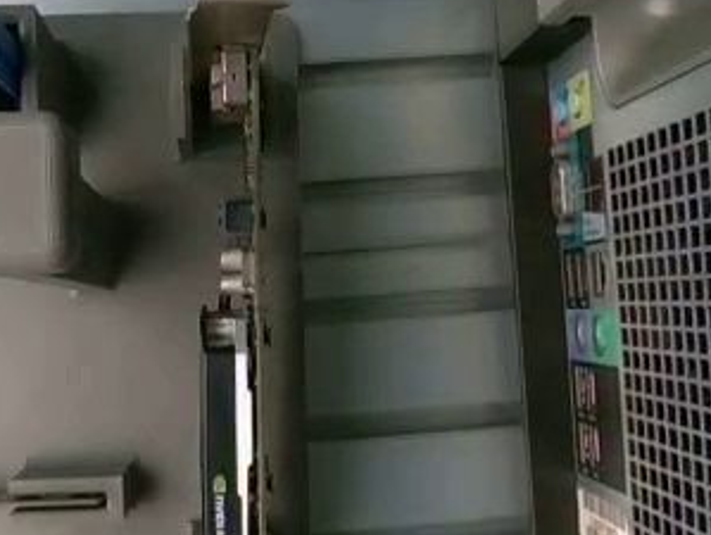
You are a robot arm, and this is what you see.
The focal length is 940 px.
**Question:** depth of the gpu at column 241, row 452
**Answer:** ~9.1 inches

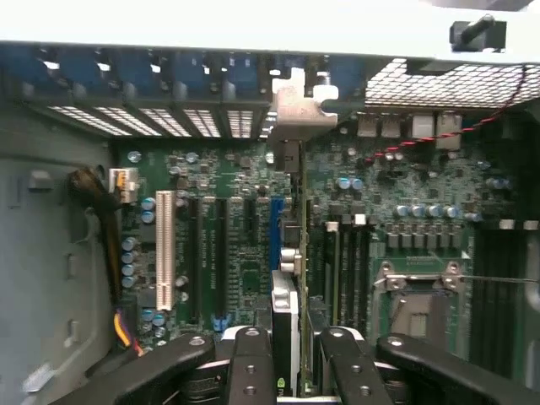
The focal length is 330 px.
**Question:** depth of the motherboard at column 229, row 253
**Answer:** ~9.9 inches

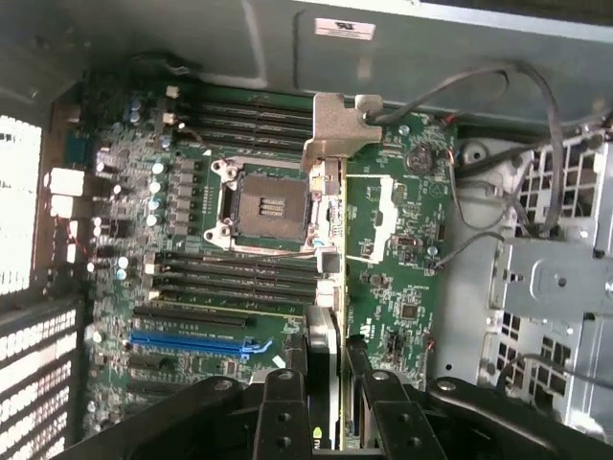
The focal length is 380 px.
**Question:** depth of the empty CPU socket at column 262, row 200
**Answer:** ~11.9 inches

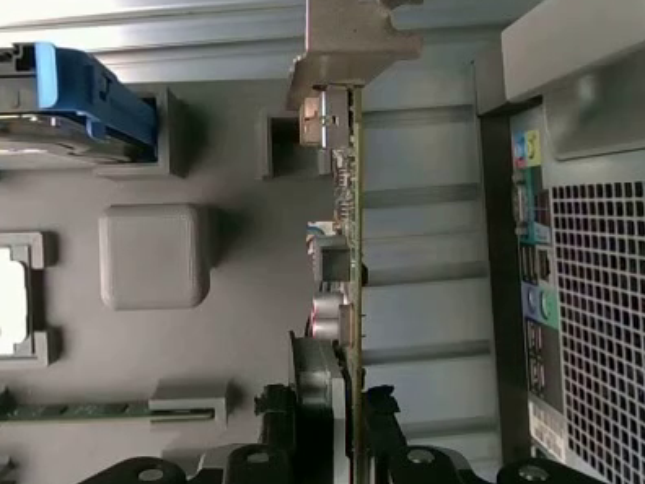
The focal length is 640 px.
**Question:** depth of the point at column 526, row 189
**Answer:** ~11.6 inches

